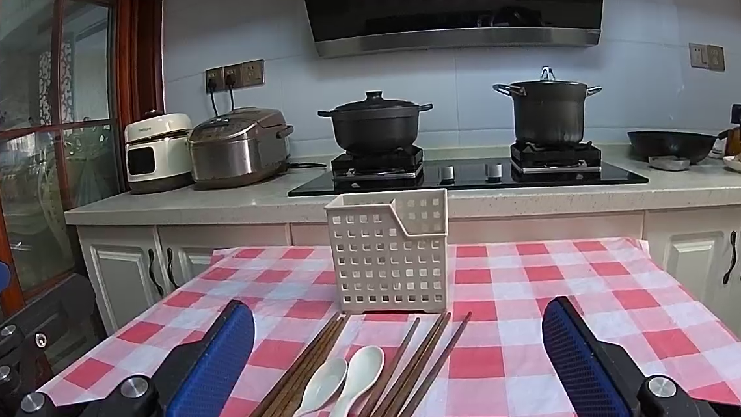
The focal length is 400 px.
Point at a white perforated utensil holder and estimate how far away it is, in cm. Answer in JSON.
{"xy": [390, 235], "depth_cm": 48.6}
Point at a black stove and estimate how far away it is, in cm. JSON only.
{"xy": [531, 165], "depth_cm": 93.3}
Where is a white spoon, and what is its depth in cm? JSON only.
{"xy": [365, 365], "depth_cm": 37.8}
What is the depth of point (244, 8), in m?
1.312
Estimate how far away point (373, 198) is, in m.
0.558
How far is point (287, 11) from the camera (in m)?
1.295
